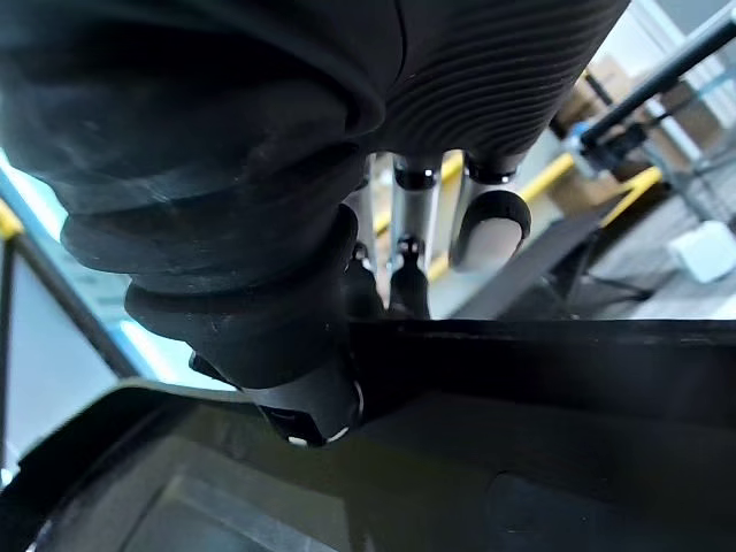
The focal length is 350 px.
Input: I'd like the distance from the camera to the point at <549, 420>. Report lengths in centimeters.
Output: About 9.7 centimetres from the camera.
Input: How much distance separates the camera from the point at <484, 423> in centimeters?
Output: Roughly 10.3 centimetres from the viewpoint.
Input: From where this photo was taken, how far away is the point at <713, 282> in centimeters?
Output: Around 85.7 centimetres.
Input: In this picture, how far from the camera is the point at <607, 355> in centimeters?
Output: About 8.9 centimetres from the camera.
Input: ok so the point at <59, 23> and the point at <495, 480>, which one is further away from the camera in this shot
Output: The point at <495, 480> is the more distant one.
